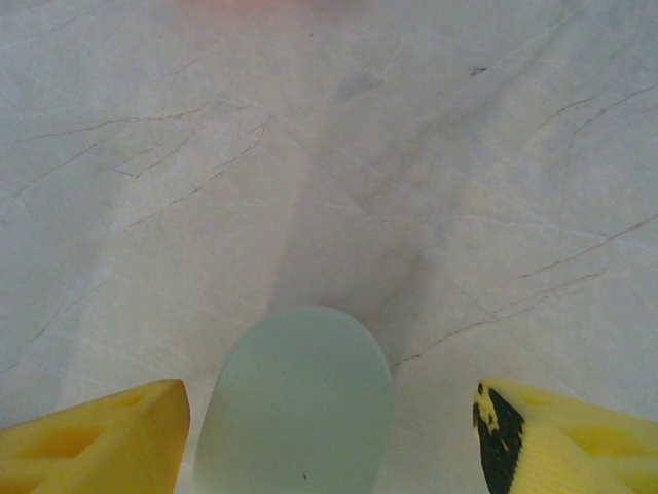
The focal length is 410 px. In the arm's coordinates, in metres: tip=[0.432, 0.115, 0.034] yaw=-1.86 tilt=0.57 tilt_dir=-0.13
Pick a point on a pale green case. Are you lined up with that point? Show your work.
Pale green case: pixel (293, 401)
Where the gripper would land: (330, 400)
Gap right in the image ≈ -0.008 m
Gap up in the image ≈ 0.002 m
Image right, in the arm's axes = (cos(yaw), sin(yaw)) = (cos(-1.86), sin(-1.86)) = (-0.285, -0.958)
Image up, in the arm's axes = (-sin(yaw), cos(yaw)) = (0.958, -0.285)
Move = gap right × image right + gap up × image up = -0.008 × (-0.285, -0.958) + 0.002 × (0.958, -0.285) = (0.004, 0.007) m
Goal = tip + move = (0.432, 0.115) + (0.004, 0.007) = (0.436, 0.122) m
Distance to move = √(0.004² + 0.007²) = 0.008 m
Lined up (within 0.02 m)? 0.008 < 0.02, so yes
